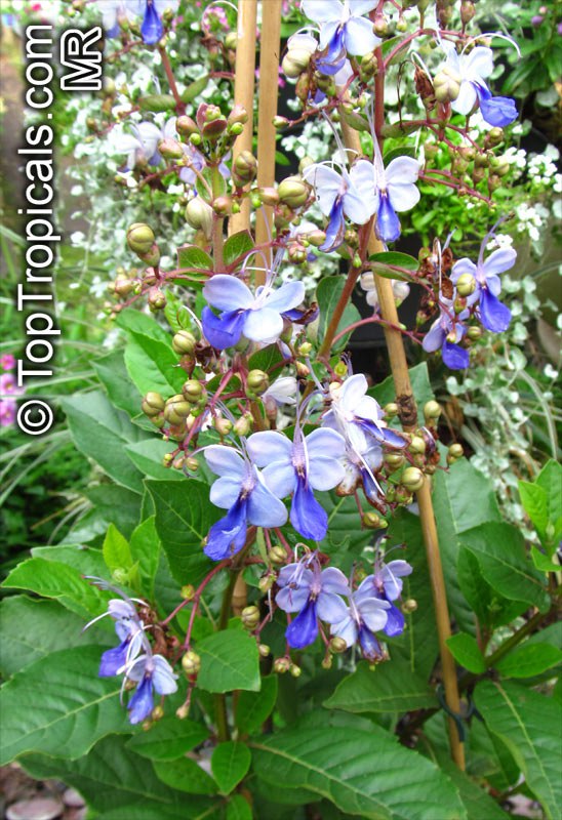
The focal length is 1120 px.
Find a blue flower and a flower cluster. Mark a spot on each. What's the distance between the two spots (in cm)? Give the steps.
Blue flower: pixel (238, 501), depth: about 29.6 cm
Flower cluster: pixel (133, 657), depth: about 32.7 cm
Offset in the image plane: about 5.7 cm
Depth offset = 32.7 - 29.6 = 3.1 cm
Distance = sqrt(offset in the image plane^2 + depth offset^2) = sqrt(5.7^2 + 3.1^2) = 6.5 cm
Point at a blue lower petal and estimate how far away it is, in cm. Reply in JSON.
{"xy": [308, 513], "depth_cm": 28.9}
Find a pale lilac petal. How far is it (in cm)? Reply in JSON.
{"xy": [266, 507], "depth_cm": 29.2}
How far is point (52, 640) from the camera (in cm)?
41.3
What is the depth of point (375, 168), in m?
0.322
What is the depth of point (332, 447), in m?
0.297
